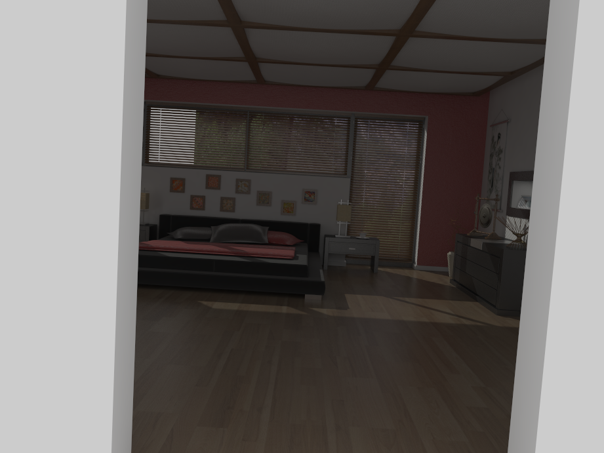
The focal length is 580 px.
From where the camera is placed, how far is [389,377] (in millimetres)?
3381

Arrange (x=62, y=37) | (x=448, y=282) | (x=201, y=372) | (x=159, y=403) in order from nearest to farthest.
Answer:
(x=62, y=37) < (x=159, y=403) < (x=201, y=372) < (x=448, y=282)

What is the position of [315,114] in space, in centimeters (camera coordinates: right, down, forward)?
(19, -156, 811)

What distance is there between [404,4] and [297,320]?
8.13 ft

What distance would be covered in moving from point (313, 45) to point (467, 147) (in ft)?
11.4

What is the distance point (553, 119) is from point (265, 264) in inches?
164

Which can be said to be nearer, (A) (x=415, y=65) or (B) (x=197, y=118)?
(A) (x=415, y=65)

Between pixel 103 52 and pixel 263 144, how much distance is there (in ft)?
21.6

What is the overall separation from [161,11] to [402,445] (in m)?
3.56

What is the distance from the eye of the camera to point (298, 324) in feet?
14.9

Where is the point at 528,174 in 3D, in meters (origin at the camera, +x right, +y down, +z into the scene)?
(2.42, -0.55, 6.26)

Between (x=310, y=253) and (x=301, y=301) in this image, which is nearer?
(x=301, y=301)

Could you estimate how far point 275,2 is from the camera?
159 inches

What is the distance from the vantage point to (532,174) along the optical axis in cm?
615

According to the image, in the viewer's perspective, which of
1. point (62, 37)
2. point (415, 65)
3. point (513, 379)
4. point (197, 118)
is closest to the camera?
point (62, 37)

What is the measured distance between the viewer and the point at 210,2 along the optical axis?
13.8ft

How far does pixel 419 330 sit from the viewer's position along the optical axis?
459 cm

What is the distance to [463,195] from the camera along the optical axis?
7.97 m

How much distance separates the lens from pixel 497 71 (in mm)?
6103

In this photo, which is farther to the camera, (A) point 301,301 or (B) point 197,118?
(B) point 197,118

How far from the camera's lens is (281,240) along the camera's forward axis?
7169 millimetres

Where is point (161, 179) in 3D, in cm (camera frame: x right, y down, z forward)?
(-191, -63, 788)

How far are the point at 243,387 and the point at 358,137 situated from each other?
561 cm
